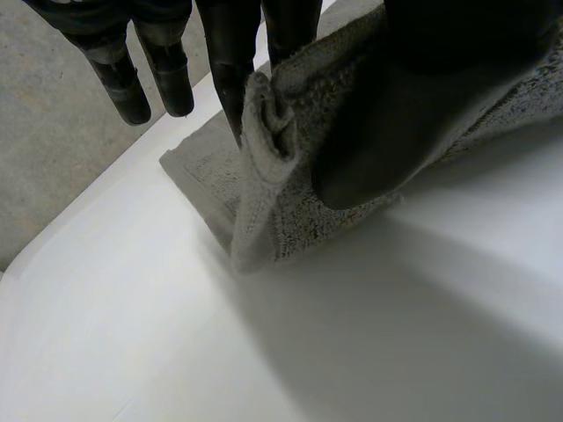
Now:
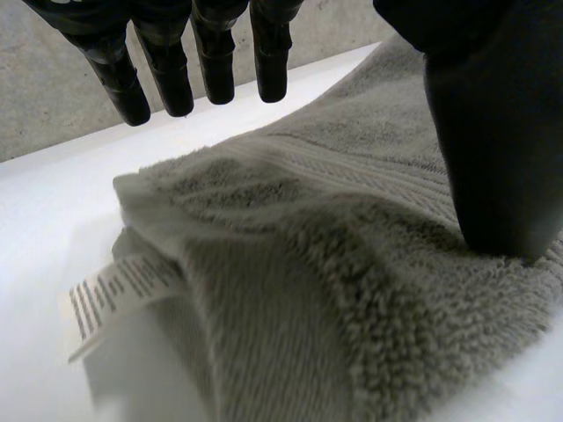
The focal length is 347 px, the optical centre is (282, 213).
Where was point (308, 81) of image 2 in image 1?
out of view
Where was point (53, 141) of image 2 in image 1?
[163, 110]
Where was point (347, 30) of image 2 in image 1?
out of view
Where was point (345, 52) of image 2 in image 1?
out of view
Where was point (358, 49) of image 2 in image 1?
out of view
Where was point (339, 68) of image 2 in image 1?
out of view
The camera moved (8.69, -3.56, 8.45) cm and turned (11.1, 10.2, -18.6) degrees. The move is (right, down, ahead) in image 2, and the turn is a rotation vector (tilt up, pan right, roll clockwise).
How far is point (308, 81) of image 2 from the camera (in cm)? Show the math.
In image 1: out of view, so can't triangulate
Depth by eye ≈ 63.6 cm
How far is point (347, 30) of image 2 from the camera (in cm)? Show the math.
In image 1: out of view, so can't triangulate
Depth by eye ≈ 78.7 cm
